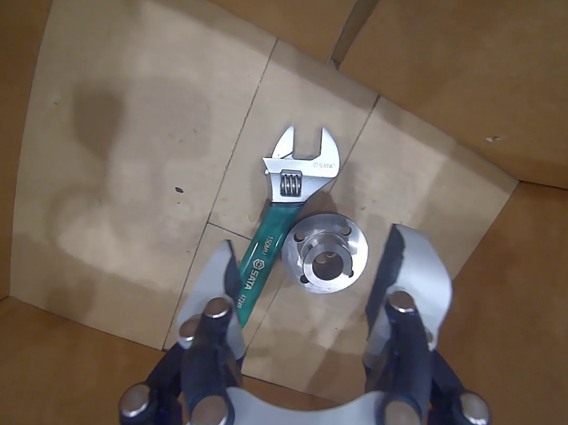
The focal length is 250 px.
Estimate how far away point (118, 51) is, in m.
0.127
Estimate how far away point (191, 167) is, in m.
0.150
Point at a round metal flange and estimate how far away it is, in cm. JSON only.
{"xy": [326, 278], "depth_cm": 15.8}
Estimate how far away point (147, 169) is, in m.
0.149
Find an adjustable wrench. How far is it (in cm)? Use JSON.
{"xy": [273, 233], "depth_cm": 15.6}
